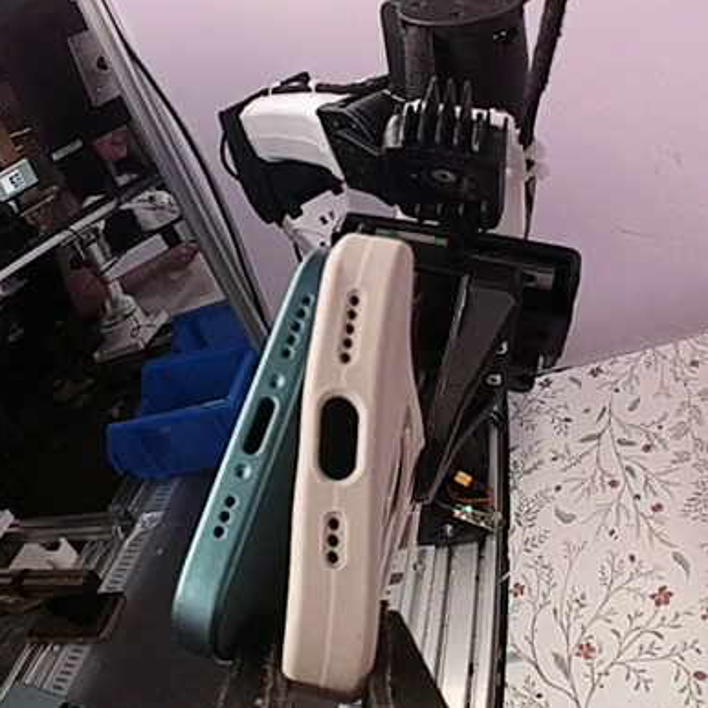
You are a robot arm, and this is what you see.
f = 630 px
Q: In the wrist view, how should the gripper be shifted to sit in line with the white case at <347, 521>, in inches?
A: Right 0.1 inches; up 1.2 inches
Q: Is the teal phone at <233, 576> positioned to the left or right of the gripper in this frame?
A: Left
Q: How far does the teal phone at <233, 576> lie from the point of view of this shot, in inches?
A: 3.3 inches
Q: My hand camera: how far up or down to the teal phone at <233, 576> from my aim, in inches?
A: Up 0.7 inches
